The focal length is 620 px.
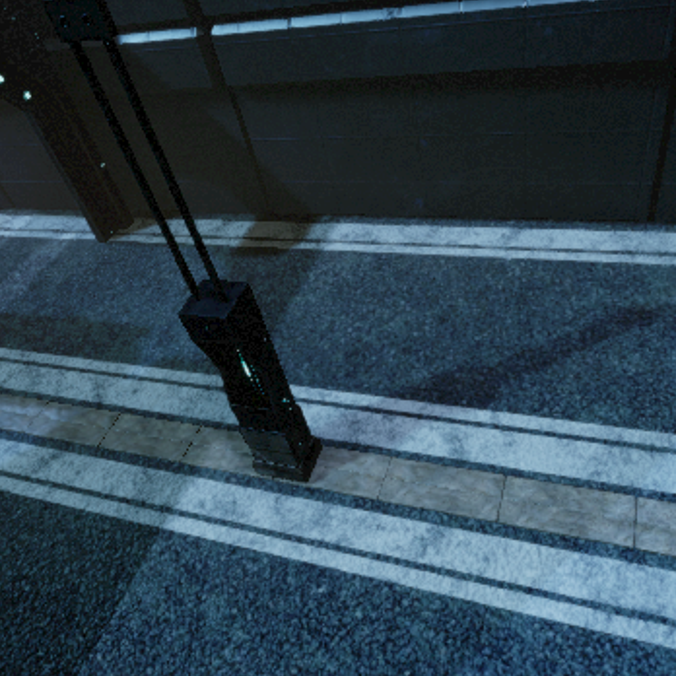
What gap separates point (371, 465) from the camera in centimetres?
679

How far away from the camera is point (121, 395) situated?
8.53 meters

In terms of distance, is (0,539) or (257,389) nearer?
(257,389)

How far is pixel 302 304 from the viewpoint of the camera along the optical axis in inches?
359

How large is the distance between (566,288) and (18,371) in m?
7.94

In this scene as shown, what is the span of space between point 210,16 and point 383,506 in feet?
22.3

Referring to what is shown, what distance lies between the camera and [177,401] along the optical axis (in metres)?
8.21

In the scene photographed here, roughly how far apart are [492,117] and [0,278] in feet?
29.0

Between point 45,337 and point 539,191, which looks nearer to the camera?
point 539,191

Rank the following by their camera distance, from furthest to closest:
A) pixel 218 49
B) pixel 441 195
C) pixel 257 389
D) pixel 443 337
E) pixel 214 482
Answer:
pixel 441 195 → pixel 218 49 → pixel 443 337 → pixel 214 482 → pixel 257 389

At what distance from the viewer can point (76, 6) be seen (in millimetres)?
3819

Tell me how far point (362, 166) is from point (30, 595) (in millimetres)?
7222

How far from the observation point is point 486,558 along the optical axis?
5.75m

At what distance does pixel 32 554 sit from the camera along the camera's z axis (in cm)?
692

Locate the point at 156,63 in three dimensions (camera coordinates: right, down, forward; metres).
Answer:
(-2.63, -3.97, 9.46)

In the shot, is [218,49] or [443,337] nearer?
[443,337]

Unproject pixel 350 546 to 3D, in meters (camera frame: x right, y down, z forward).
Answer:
(0.13, 2.13, 6.15)

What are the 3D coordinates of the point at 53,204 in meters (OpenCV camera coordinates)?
(-5.67, -2.61, 12.82)

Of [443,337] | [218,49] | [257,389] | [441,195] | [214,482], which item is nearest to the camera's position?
[257,389]

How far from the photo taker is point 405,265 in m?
9.28

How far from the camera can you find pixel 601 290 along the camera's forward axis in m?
8.04

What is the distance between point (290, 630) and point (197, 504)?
1916mm

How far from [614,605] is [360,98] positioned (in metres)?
7.12
